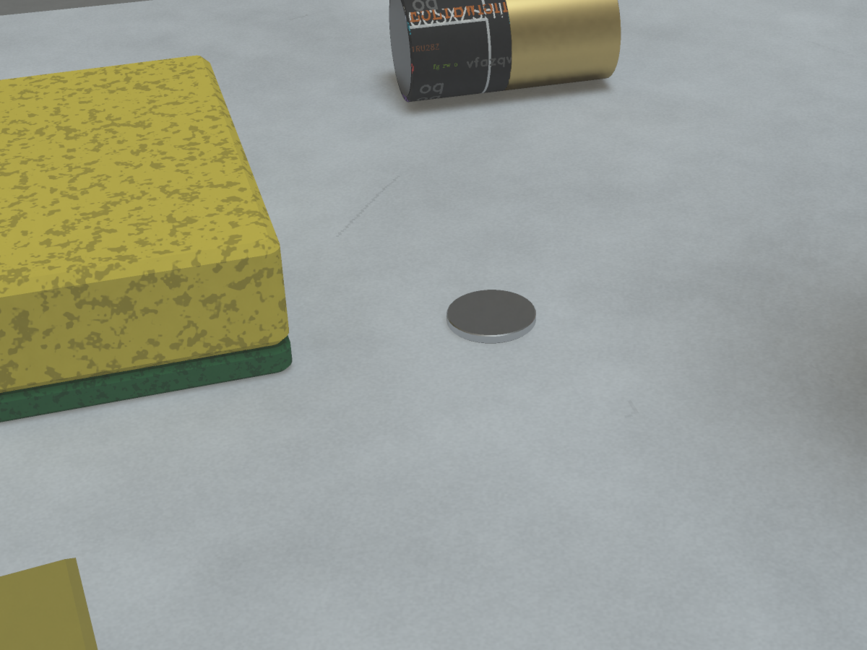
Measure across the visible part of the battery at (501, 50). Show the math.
True size ≈ 6.6 cm
Edge pixels: (391, 50), (619, 50)
Apparent size = 619 − 391 = 228 px
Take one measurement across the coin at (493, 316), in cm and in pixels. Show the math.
True size ≈ 1.9 cm
Edge pixels: (446, 316), (535, 316)
Apparent size = 535 − 446 = 89 px
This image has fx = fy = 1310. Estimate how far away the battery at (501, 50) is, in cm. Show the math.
Depth = focal length × true size ÷ apparent size = 1310 × 6.6 ÷ 228 = 37.9 cm
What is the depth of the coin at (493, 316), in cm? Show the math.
Depth = focal length × true size ÷ apparent size = 1310 × 1.9 ÷ 89 = 28.0 cm
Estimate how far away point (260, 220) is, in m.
0.26
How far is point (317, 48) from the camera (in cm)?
42.3
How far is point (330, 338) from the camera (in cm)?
27.4
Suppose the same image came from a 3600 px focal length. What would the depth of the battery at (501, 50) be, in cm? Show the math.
Depth = focal length × true size ÷ apparent size = 3600 × 6.6 ÷ 228 = 104.2 cm
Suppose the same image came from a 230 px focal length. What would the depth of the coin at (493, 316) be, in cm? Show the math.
Depth = focal length × true size ÷ apparent size = 230 × 1.9 ÷ 89 = 4.9 cm
